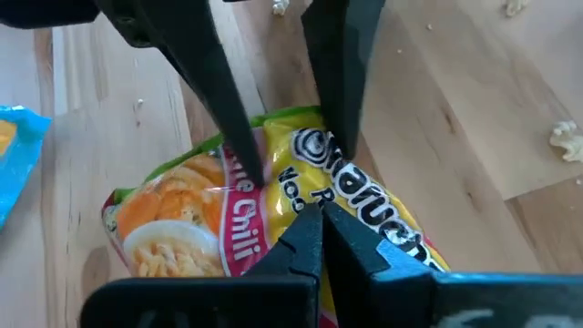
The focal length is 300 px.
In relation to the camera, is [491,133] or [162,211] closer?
[162,211]

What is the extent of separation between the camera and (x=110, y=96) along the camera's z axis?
186 millimetres

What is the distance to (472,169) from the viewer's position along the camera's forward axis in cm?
13.3

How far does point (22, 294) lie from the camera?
6.16 inches

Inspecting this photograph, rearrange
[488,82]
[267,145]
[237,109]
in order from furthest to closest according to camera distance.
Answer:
[488,82], [267,145], [237,109]

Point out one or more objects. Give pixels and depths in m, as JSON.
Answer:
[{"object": "packet", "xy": [272, 197], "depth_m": 0.110}]

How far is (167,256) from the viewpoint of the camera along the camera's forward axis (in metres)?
0.10

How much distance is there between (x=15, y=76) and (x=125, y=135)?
0.11 m

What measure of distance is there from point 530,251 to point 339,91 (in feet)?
0.33

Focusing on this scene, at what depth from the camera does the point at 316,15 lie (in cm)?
12.6

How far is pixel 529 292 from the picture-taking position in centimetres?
3.5

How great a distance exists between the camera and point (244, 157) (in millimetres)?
107

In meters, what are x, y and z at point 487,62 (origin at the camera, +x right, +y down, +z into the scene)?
(0.096, -0.051, 0.147)

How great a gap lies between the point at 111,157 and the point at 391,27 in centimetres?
17.6

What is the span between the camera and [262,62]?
17.1cm

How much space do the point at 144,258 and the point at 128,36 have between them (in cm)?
7.7

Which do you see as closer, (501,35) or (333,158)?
(333,158)

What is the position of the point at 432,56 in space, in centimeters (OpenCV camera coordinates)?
(7.1, -5.6, 15.3)
